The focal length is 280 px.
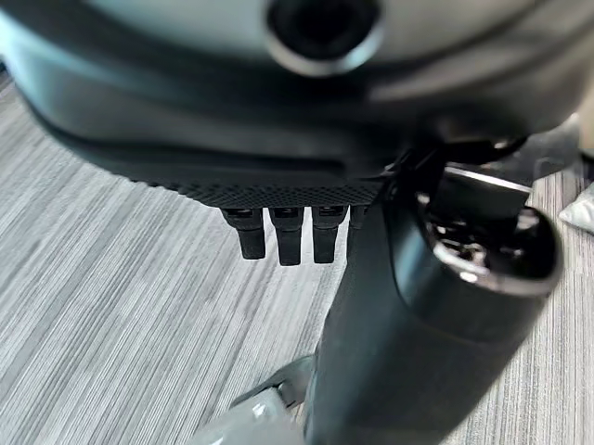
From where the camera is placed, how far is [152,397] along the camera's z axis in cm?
47.1

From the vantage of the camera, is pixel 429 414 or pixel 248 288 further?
pixel 248 288

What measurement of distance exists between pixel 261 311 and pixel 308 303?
0.092 metres

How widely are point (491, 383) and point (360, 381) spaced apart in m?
0.031

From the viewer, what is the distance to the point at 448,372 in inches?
2.43

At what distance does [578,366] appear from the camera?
0.579m

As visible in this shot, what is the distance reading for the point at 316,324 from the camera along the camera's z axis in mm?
539

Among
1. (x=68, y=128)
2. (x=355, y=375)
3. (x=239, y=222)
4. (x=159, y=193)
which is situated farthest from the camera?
(x=159, y=193)

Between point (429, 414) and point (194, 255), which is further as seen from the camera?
point (194, 255)

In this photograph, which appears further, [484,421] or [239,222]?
[484,421]

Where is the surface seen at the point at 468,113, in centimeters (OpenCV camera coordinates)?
(2.9, -2.2, 5.2)

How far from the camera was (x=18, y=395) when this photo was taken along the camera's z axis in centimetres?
44.1

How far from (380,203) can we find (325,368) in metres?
0.058

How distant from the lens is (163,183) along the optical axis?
0.218ft

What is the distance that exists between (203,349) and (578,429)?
2.387 ft

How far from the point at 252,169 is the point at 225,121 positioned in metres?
0.013

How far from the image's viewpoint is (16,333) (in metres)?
0.469

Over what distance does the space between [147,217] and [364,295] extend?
60.6 centimetres

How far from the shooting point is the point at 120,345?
0.488 metres

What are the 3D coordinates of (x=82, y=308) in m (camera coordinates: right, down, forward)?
(-0.403, 0.132, 0.497)

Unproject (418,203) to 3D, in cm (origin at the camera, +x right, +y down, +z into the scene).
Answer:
(2.3, -0.6, 5.9)

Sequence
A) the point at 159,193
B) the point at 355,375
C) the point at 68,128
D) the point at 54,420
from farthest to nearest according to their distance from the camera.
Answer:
the point at 159,193 → the point at 54,420 → the point at 355,375 → the point at 68,128

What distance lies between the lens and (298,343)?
523 millimetres
